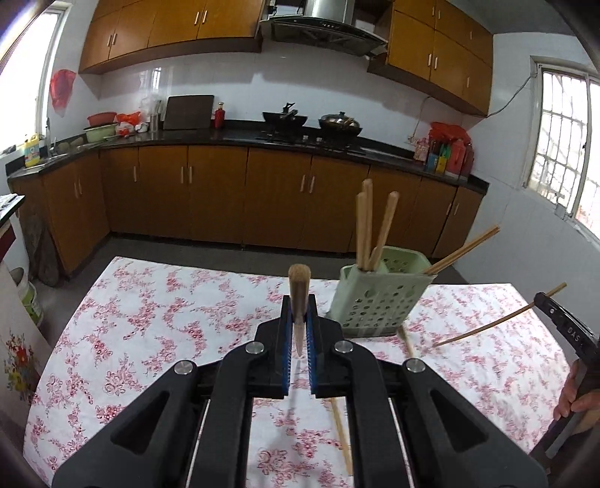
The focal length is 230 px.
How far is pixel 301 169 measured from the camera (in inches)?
52.77

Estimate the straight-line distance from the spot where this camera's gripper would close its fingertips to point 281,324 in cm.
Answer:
3.6

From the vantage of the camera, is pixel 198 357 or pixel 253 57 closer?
pixel 198 357

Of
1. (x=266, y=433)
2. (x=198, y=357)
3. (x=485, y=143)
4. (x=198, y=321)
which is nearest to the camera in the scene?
(x=266, y=433)

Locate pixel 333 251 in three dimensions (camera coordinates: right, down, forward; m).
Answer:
(0.251, 0.054, 1.688)

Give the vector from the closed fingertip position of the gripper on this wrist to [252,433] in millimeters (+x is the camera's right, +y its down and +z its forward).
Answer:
(-54, 186, 68)

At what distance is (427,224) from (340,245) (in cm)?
72.8

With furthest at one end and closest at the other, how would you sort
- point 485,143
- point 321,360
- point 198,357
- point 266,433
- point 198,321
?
point 485,143, point 198,321, point 198,357, point 266,433, point 321,360

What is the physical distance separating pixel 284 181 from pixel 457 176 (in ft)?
4.926

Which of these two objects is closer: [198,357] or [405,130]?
[198,357]

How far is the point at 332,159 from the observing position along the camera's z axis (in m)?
1.324

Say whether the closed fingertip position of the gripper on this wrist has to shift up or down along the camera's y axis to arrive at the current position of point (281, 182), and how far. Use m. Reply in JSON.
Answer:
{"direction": "up", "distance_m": 0.409}

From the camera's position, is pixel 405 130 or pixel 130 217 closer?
pixel 130 217

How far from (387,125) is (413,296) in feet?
6.224

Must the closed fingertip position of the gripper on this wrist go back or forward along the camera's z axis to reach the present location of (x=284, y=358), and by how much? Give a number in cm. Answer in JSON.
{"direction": "back", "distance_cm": 5.4}

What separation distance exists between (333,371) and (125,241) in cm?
192.4

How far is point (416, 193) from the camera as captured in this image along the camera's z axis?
1.472 metres

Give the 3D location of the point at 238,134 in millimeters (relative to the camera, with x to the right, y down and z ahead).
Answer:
(-410, -733, 1395)

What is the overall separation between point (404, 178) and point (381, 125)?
663 millimetres

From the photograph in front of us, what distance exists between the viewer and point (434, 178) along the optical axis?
4.665 ft

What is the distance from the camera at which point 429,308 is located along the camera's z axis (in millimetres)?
437

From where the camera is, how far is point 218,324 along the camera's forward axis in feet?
1.084

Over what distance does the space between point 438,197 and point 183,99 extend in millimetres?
2139

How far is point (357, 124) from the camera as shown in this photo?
1416 mm

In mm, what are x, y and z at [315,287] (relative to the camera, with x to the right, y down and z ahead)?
(32, 85, 447)

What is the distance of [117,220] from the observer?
4.471 feet

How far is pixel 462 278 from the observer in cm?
173.6
